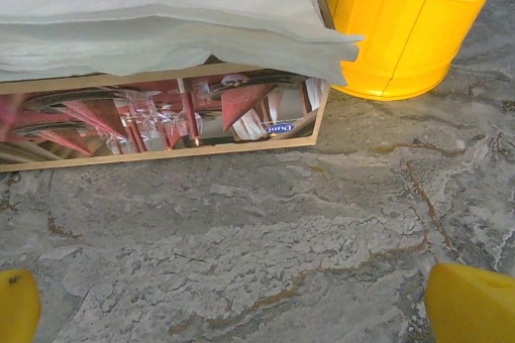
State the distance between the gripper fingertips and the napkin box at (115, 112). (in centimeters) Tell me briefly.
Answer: Roughly 8.7 cm.
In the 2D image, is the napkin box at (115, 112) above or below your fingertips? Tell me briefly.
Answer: The napkin box at (115, 112) appears above the fingertips in the 2D image.
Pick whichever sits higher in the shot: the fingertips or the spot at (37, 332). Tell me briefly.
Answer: The fingertips are higher in the shot.
